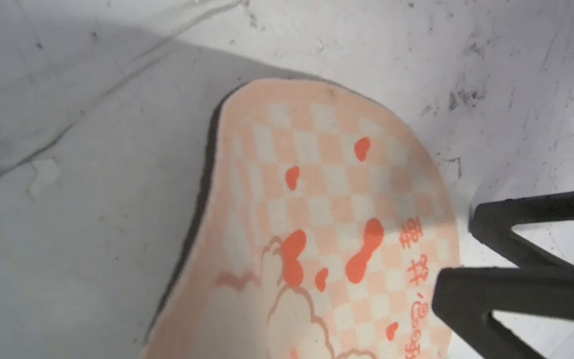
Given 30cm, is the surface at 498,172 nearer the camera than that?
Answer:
Yes
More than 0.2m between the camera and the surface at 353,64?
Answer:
No
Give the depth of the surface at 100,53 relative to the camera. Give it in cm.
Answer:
Estimated at 8.6cm.
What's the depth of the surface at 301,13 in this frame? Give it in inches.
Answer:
The depth is 4.4in.
